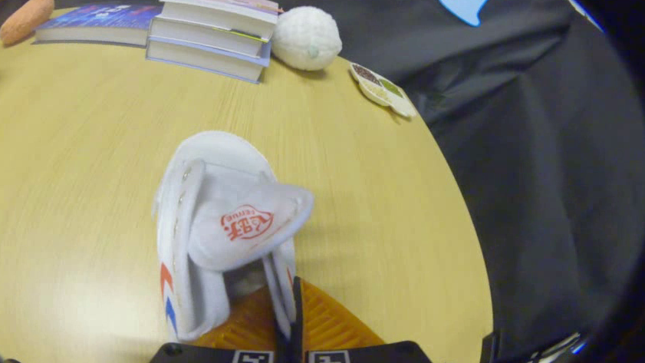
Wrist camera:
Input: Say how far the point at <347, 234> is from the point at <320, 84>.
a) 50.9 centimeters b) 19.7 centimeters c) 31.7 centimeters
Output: c
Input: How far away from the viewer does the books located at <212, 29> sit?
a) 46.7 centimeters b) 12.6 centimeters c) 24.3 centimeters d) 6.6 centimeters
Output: c
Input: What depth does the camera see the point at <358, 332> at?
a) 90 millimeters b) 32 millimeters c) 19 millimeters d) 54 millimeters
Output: a
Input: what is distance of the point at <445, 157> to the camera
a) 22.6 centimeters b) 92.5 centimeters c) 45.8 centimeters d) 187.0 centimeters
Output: b
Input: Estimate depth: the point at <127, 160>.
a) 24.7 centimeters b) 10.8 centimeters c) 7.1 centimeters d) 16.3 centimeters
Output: d
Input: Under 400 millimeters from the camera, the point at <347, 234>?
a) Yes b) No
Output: a
